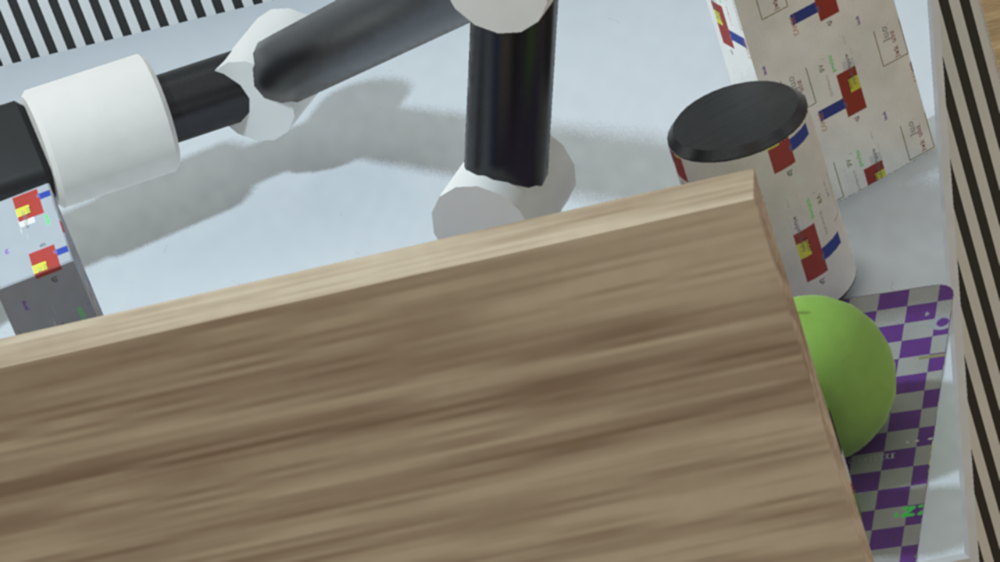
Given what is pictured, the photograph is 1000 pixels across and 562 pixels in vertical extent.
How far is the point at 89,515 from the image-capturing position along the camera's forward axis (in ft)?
4.34

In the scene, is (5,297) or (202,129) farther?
(202,129)

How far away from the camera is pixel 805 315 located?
5.952 feet

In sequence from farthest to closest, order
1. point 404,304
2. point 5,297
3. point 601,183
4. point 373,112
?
point 373,112
point 601,183
point 5,297
point 404,304

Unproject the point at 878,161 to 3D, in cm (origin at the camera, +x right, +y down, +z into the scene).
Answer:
(20.4, -6.4, 205.4)

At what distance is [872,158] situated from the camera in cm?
205.1

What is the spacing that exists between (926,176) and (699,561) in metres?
0.76

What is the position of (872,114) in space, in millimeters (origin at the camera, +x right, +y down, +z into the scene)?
(200, -90, 2041)

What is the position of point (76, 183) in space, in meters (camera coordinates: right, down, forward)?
(-0.244, -0.056, 2.188)

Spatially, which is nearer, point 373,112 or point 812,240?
point 812,240

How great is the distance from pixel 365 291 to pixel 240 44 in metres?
0.98

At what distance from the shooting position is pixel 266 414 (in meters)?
1.29

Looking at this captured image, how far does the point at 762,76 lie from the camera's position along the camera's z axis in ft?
6.56

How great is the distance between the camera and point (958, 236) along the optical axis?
2.54 meters

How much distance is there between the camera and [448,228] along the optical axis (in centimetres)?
192.0

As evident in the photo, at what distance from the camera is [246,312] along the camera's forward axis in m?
1.27

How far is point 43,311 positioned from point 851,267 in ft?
1.36

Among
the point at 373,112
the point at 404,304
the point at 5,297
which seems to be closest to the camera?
the point at 404,304

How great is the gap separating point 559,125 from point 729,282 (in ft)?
3.18

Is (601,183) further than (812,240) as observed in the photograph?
Yes

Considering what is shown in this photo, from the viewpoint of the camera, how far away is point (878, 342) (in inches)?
71.53

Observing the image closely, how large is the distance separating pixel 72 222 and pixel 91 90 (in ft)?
0.45

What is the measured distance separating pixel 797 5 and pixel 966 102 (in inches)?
20.44
